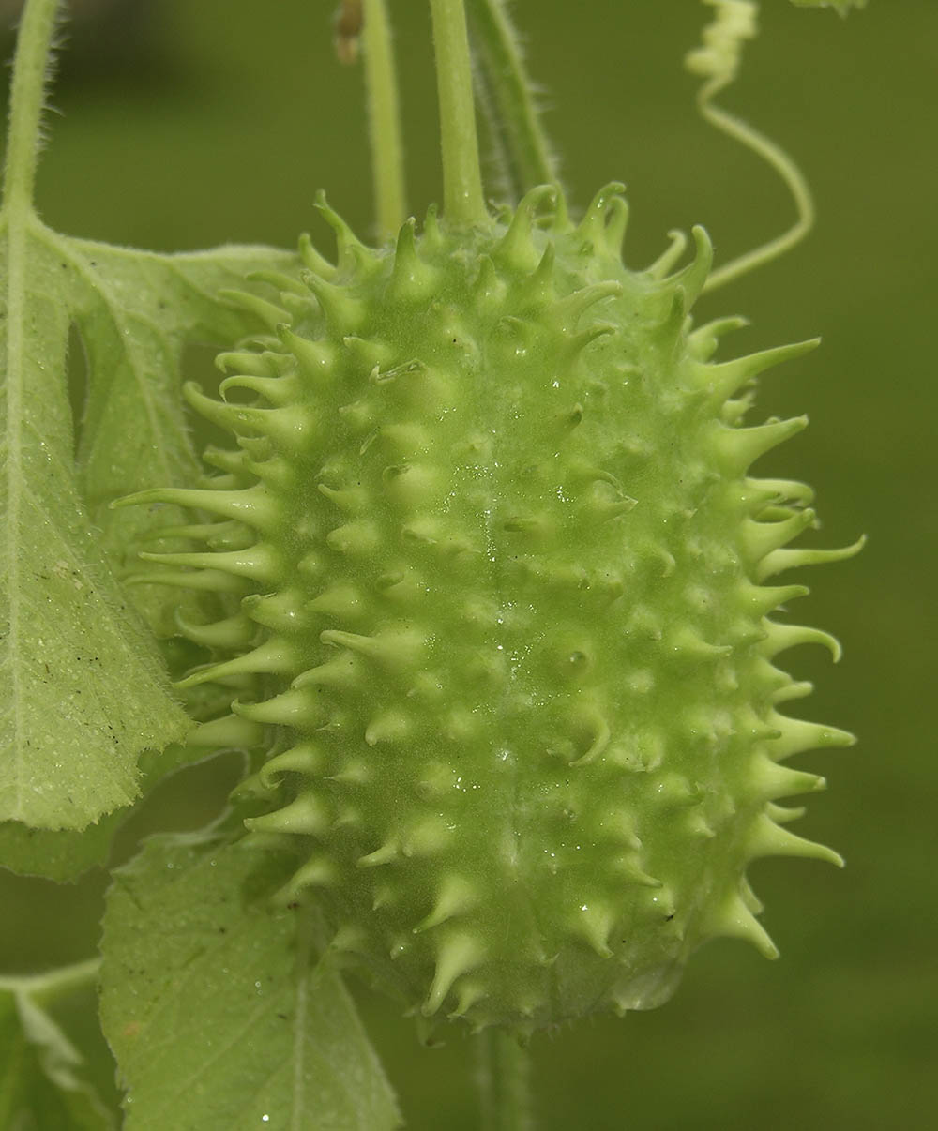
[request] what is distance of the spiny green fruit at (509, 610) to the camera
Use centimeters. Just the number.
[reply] 16.5
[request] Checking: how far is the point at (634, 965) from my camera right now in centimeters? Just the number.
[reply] 17.4
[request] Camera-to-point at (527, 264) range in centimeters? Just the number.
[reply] 17.3
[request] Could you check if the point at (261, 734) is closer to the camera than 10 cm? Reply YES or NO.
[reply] NO
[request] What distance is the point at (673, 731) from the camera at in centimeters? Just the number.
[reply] 16.8
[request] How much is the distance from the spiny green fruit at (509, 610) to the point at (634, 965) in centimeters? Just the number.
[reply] 2.9
